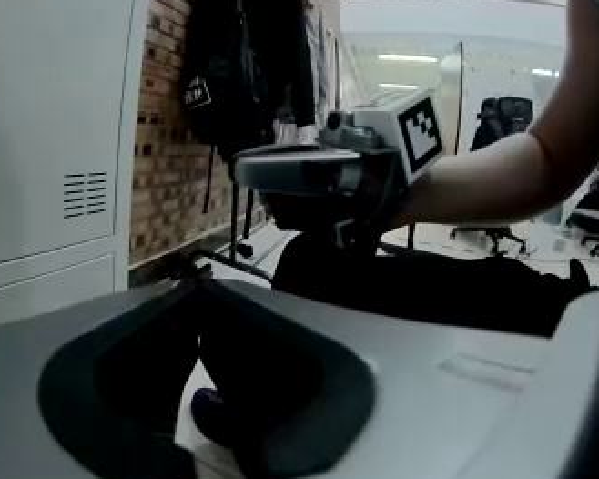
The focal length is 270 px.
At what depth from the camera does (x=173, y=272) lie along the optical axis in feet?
4.099

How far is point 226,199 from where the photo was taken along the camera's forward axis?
1.553 meters

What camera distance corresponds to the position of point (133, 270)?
1.010 metres

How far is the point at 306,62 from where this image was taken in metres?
0.873
